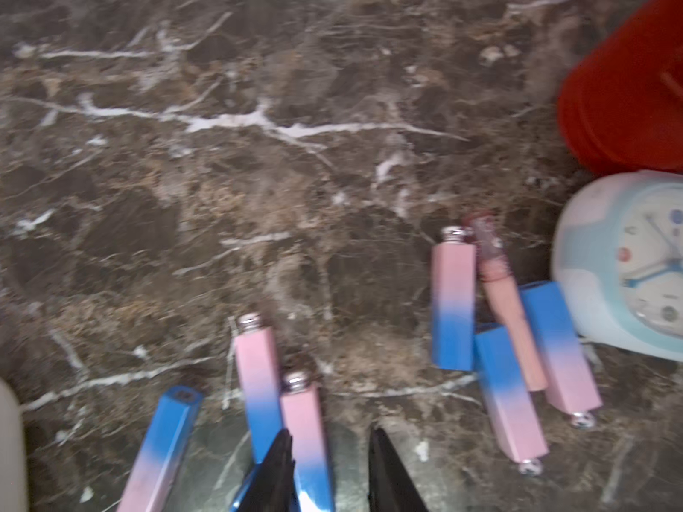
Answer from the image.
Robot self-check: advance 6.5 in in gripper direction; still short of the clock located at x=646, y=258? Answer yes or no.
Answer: No.
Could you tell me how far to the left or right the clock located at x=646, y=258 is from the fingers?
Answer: 17.1 cm to the right.
